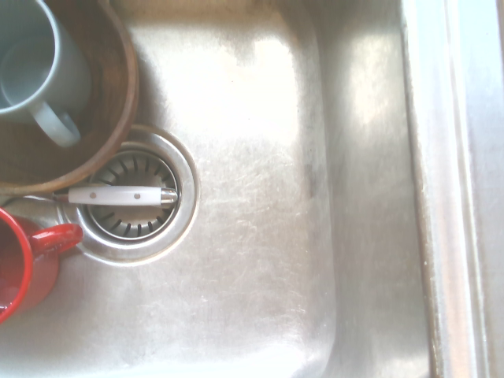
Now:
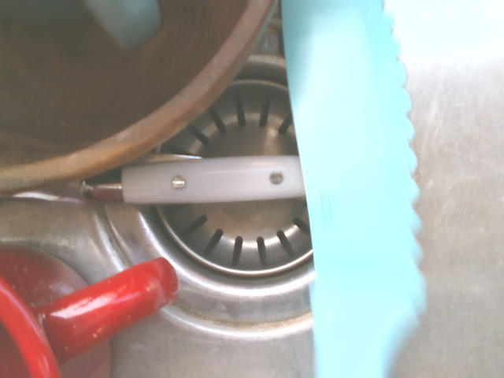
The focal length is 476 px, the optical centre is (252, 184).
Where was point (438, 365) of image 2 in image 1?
[200, 282]
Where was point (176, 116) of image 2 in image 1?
[76, 171]
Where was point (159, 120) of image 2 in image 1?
[70, 172]
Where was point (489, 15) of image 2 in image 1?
[237, 129]
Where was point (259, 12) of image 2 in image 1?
[110, 136]
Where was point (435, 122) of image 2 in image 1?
[209, 175]
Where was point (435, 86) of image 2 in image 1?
[211, 159]
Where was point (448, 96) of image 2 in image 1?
[216, 164]
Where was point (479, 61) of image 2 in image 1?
[231, 149]
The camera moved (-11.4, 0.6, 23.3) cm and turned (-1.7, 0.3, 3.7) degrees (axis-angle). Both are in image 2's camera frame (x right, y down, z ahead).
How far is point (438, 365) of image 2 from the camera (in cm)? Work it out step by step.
Same point in image 1: (200, 282)
Lens distortion: small
With the camera's turn undone = (200, 282) rotated by (1.7, -0.3, -3.7) degrees = (204, 271)
Parallax in x = 204 - 438 = -234 px
Pixels from centre = 204 - 252 = -48 px
Depth = (focal length * move right - pixels from centre * move ahead) / parallax = (476 * (-11.4) - (-48) * 23.3) / (-234) = (-5426.4 - (-1118.4)) / (-234) = -4308 / (-234) = 18.4 cm
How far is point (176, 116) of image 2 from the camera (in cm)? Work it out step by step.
Same point in image 1: (76, 171)
Lens distortion: small
With the camera's turn undone = (76, 171) rotated by (1.7, -0.3, -3.7) degrees = (72, 168)
Parallax in x = 72 - 176 = -104 px
Pixels from centre = 72 - 252 = -180 px
Depth = (focal length * move right - pixels from centre * move ahead) / parallax = (476 * (-11.4) - (-180) * 23.3) / (-104) = (-5426.4 - (-4194)) / (-104) = -1232.4 / (-104) = 11.9 cm
